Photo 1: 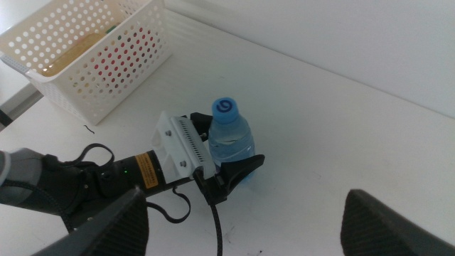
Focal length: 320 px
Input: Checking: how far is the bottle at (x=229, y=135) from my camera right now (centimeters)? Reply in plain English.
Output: The depth is 40.0 cm.
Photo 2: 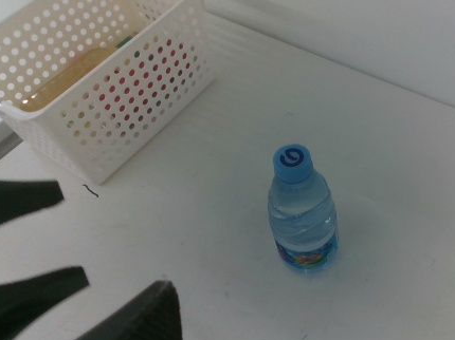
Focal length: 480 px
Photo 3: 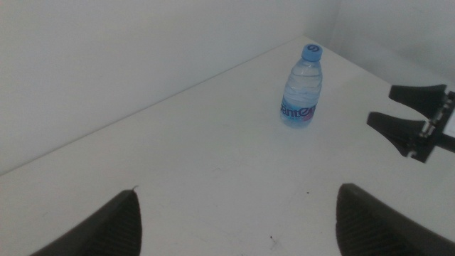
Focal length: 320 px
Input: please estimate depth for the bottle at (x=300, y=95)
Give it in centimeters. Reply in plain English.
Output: 56.1 cm.
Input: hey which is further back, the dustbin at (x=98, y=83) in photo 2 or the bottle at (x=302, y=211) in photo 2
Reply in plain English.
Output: Farther: the dustbin
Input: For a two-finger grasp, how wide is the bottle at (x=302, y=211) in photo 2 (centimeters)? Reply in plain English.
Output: Something like 5.9 cm.
